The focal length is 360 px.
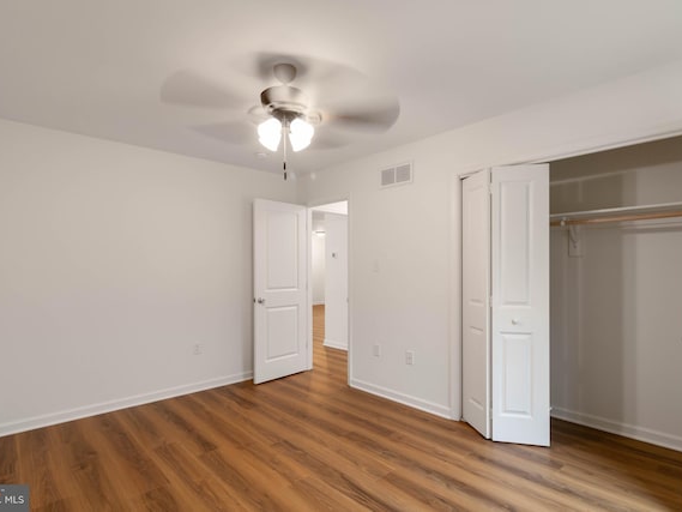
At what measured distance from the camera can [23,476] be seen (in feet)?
7.57

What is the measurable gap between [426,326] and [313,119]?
6.99 feet

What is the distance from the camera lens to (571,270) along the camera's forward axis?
3.32 metres

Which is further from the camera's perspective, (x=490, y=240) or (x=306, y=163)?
(x=306, y=163)

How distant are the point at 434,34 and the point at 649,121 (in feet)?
4.96

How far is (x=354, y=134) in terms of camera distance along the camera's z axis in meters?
3.26

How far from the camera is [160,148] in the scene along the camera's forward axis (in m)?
3.68

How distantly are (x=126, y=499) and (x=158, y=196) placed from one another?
2734mm

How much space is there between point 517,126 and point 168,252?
350 centimetres

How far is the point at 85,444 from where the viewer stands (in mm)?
2740

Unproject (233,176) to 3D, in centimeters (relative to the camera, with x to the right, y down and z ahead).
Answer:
(-131, -96, 435)

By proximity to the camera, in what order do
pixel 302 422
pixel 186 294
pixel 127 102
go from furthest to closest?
1. pixel 186 294
2. pixel 302 422
3. pixel 127 102

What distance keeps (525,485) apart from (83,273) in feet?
12.7

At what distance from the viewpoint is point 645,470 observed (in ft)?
8.10

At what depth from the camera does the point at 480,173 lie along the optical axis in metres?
3.03

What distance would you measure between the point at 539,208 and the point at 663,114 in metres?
0.86

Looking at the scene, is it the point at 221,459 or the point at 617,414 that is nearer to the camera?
the point at 221,459

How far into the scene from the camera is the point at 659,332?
2.87m

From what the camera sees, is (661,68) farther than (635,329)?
No

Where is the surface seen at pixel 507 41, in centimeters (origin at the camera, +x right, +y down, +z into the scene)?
(90, -116, 199)

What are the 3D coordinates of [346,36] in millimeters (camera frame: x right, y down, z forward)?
(29, -1157, 1916)

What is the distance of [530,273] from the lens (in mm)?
2846

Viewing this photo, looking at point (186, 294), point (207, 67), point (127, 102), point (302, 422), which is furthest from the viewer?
point (186, 294)
